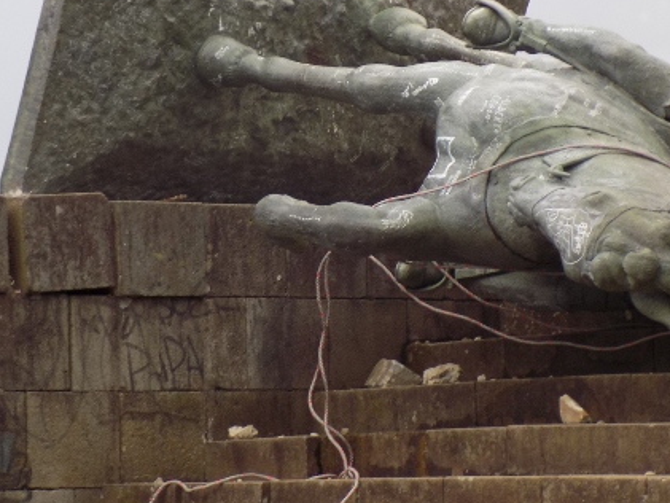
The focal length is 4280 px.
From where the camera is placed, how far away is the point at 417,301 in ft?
66.6

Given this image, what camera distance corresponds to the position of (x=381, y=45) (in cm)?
2242

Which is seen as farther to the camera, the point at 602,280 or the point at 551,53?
the point at 551,53

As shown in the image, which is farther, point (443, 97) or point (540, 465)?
point (443, 97)

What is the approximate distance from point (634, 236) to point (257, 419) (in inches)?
148

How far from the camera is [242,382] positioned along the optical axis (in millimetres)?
19671

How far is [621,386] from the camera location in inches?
653

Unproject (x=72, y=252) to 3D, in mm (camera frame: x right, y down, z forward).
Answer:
(-1149, 3, 18743)

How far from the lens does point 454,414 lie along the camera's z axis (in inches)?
700

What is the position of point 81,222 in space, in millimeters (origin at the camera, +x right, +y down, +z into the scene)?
(-1112, -130, 18831)

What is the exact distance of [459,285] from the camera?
19.4 metres

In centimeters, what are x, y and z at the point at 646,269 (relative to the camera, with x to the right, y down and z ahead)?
(117, 7, 1607)

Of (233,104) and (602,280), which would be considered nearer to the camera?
(602,280)

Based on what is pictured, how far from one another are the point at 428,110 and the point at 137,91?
6.60ft

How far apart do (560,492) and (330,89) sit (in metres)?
6.11

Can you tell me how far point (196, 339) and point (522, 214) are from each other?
2390 millimetres

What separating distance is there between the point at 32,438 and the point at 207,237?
1.61m

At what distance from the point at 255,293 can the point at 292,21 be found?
2.43 meters

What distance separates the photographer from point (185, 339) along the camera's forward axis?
63.7 feet

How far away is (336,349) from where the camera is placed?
794 inches

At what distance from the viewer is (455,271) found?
19652mm
